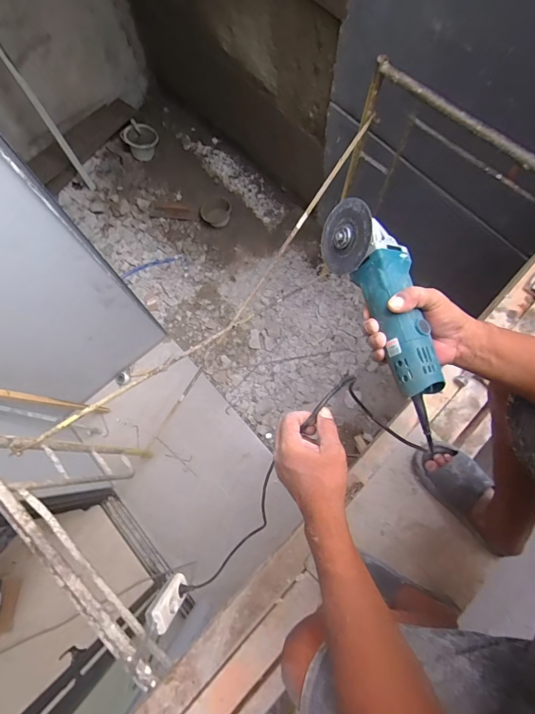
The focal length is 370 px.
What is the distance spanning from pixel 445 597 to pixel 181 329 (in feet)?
8.073

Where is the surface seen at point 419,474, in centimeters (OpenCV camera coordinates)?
(36.8, 28.4, 89.2)

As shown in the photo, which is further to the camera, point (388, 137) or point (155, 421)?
point (155, 421)

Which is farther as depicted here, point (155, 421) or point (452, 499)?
point (155, 421)

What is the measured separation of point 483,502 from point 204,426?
2086 millimetres

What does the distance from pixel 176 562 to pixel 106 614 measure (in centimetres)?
169.5

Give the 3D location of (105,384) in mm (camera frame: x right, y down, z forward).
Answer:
(-1106, 191, 2518)

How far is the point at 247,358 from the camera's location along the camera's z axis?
2813mm

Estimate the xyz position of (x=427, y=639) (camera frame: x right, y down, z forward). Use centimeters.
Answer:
(19.2, 33.9, 44.2)

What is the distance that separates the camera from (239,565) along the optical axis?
2.305 metres

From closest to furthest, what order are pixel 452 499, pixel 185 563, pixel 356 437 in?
pixel 452 499 < pixel 185 563 < pixel 356 437

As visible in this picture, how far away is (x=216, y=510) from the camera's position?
252.6 cm

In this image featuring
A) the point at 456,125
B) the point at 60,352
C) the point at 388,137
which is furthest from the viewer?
the point at 60,352

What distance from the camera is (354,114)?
2.093 m

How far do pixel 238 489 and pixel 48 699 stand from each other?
1.501 metres

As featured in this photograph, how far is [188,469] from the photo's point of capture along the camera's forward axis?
257.0 cm

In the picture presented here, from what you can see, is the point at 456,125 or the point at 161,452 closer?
the point at 456,125

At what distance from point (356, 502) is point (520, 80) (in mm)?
1331

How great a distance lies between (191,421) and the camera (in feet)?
8.661

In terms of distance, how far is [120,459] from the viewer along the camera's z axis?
1991mm

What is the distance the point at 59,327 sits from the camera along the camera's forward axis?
195.4cm

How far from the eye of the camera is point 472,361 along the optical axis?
1.543 ft

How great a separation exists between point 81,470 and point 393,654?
6.355 feet
